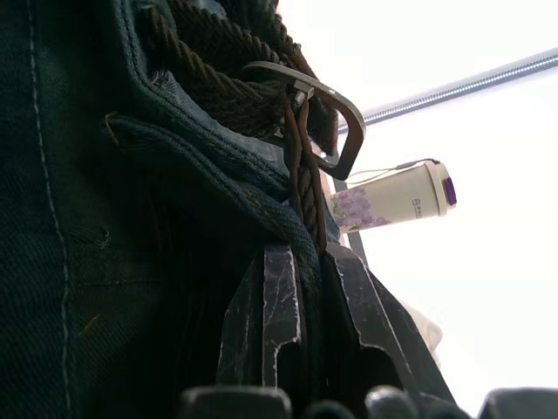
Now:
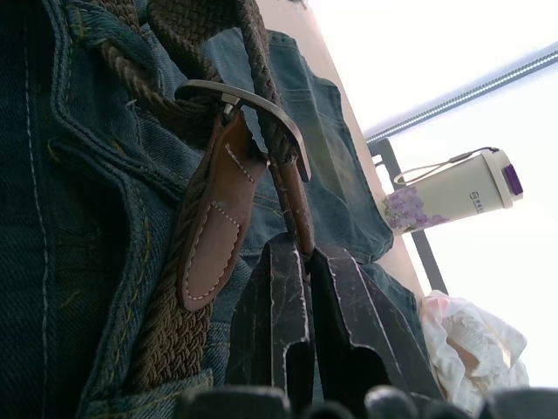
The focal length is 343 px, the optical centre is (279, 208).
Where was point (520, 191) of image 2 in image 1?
[455, 202]
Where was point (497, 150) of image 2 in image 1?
[438, 162]
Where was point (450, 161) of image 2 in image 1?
[397, 167]
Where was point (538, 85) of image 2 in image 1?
[467, 106]
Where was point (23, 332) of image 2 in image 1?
[45, 371]
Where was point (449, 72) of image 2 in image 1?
[395, 82]
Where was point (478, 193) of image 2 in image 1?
[419, 200]
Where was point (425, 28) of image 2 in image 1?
[379, 35]
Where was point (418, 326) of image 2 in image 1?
hidden
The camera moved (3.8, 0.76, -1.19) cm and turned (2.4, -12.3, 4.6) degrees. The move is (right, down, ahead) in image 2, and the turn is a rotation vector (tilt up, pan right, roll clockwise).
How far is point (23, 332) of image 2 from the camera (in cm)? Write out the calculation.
In image 1: (45, 371)
Lens distortion: too large to triangulate
Depth by eye ≈ 9.0 cm
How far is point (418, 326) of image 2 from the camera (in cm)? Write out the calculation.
In image 1: hidden, so can't triangulate
Depth by eye ≈ 44.4 cm
